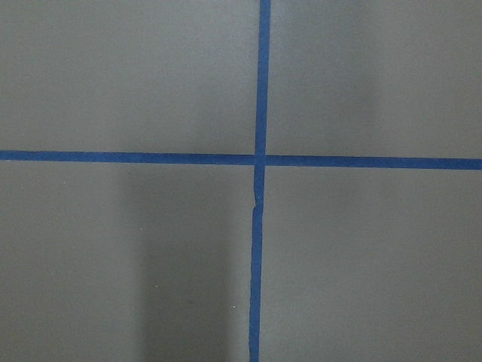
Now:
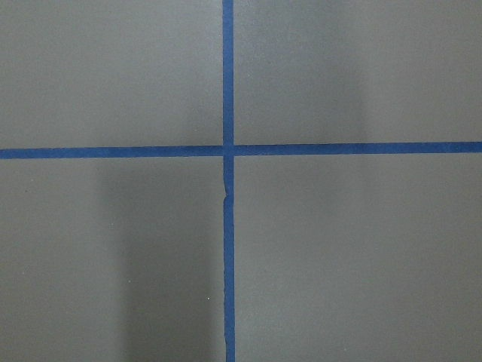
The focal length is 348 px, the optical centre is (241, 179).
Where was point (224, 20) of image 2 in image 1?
[260, 30]
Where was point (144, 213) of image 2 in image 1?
[174, 219]
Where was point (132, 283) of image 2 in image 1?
[159, 288]
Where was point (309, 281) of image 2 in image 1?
[335, 294]
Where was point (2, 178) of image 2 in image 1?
[35, 179]
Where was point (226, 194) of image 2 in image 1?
[255, 204]
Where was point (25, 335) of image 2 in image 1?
[51, 335]
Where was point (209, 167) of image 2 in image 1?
[240, 175]
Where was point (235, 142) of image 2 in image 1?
[267, 152]
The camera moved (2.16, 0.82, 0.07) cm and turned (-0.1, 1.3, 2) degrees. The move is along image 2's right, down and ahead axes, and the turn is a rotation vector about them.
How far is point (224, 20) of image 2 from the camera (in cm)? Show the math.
Same point in image 1: (260, 30)
Lens distortion: small
With the camera's turn undone = (260, 30) rotated by (0.1, -1.3, -2) degrees = (247, 29)
Disparity in x = 247 − 224 = 23 px
Pixels from centre = 247 − 241 = 6 px
Depth = (focal length × move right − pixels from centre × move ahead) ÷ disparity = (348 × 2.16 − 6 × 0.07) ÷ 23 = (751.68 − 0.42) ÷ 23 = 751.26 ÷ 23 = 32.7 cm
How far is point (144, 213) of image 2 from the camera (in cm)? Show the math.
Same point in image 1: (174, 219)
Lens distortion: small
With the camera's turn undone = (174, 219) rotated by (0.1, -1.3, -2) degrees = (167, 221)
Disparity in x = 167 − 144 = 23 px
Pixels from centre = 167 − 241 = -74 px
Depth = (focal length × move right − pixels from centre × move ahead) ÷ disparity = (348 × 2.16 − (-74) × 0.07) ÷ 23 = (751.68 − (-5.18)) ÷ 23 = 756.86 ÷ 23 = 32.9 cm
